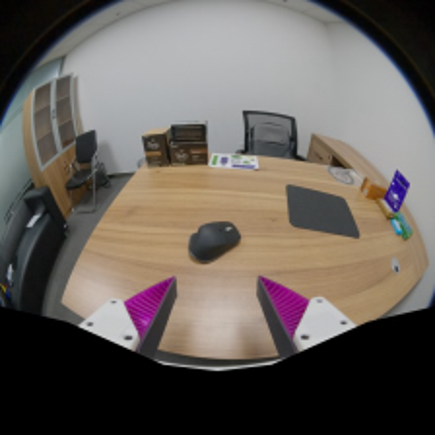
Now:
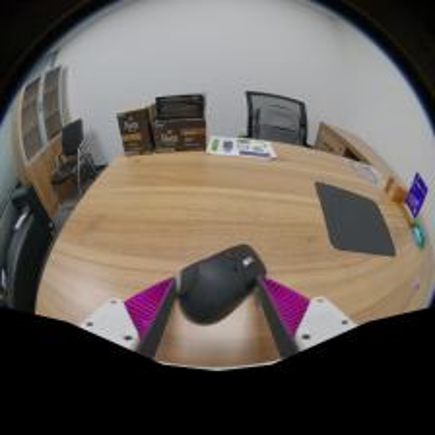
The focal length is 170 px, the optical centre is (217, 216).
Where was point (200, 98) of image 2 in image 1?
[203, 126]
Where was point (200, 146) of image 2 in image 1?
[204, 161]
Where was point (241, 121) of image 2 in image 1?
[240, 135]
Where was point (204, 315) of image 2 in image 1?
[203, 252]
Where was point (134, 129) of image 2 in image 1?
[156, 147]
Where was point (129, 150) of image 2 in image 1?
[151, 163]
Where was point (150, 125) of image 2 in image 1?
[167, 145]
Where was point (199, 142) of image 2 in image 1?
[202, 158]
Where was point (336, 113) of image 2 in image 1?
[330, 123]
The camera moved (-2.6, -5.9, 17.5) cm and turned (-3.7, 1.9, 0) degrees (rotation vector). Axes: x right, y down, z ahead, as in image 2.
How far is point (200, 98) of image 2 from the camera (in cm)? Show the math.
Match in image 1: (203, 126)
Lens distortion: too large to triangulate
Estimated depth ≈ 35.1 cm
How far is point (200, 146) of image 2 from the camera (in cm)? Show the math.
Match in image 1: (204, 161)
Lens distortion: too large to triangulate
Estimated depth ≈ 44.7 cm
